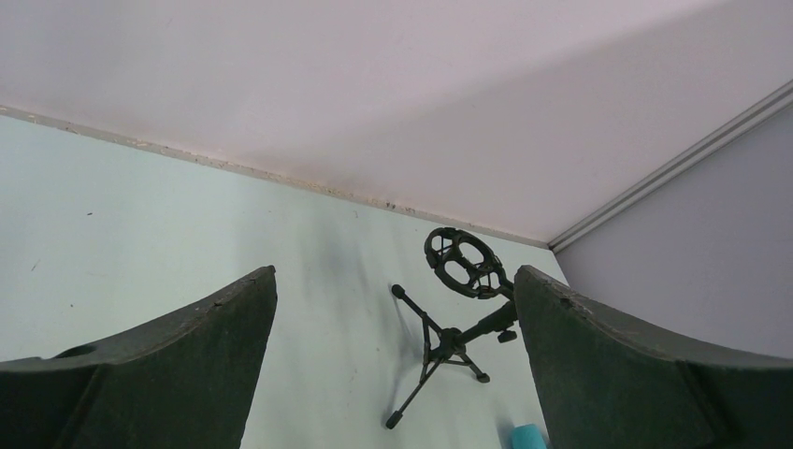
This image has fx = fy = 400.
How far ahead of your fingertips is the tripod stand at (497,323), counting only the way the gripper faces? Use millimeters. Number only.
130
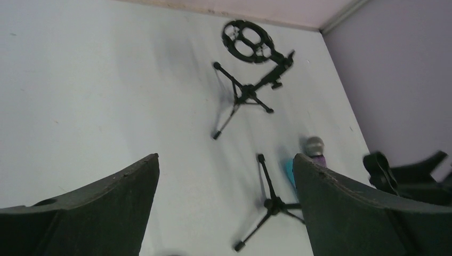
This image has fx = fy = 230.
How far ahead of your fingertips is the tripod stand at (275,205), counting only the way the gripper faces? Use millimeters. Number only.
107
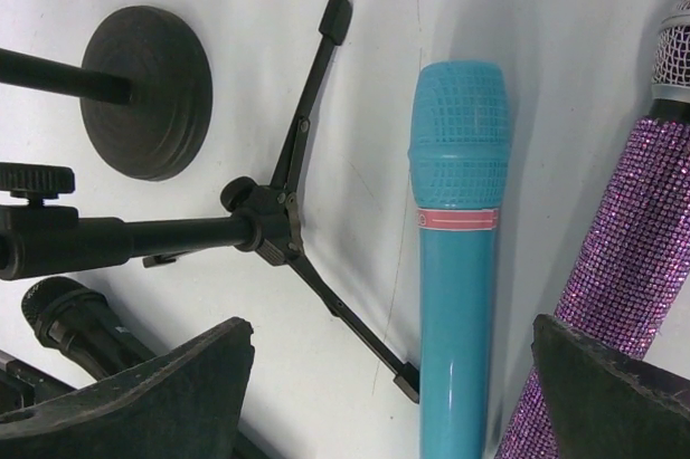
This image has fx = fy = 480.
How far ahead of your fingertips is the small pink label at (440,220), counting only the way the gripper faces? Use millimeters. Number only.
67
